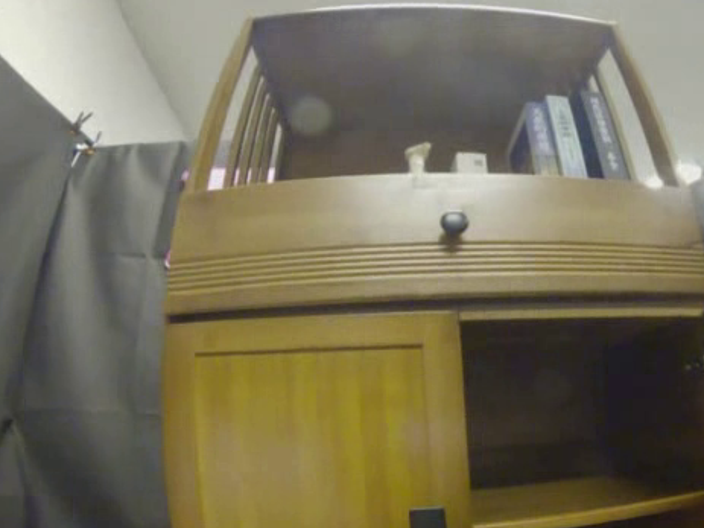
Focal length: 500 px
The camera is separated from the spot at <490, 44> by 792 mm.
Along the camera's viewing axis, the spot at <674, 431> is 469 mm out.
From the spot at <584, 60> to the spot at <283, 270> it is 716 mm.
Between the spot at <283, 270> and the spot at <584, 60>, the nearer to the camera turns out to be the spot at <283, 270>.
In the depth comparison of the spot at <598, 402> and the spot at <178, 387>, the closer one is the spot at <178, 387>.
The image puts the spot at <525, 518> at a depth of 384 mm.
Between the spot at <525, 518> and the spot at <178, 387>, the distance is 373 mm.
